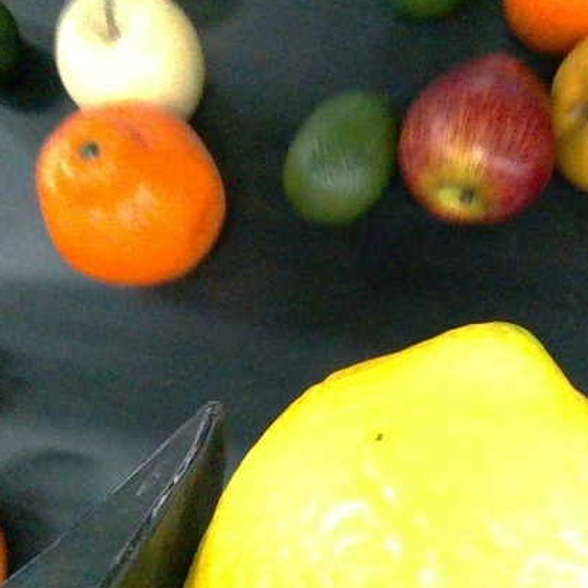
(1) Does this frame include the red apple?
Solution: yep
